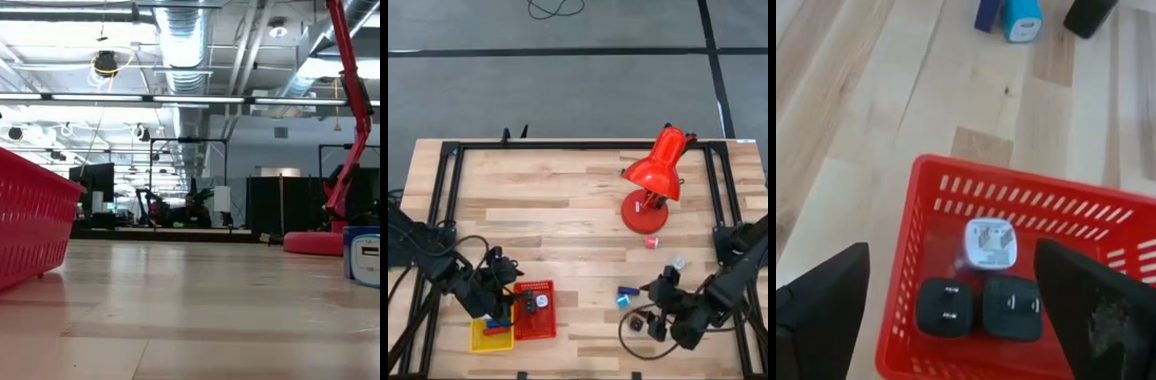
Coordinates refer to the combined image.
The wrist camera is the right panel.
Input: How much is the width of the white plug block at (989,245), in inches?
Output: ~1.2 inches
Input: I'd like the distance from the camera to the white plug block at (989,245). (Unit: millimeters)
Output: ~194 millimeters
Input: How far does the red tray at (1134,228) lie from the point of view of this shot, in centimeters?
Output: ~20.8 centimeters
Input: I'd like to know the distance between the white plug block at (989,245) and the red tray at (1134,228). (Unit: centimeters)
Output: ~9.3 centimeters
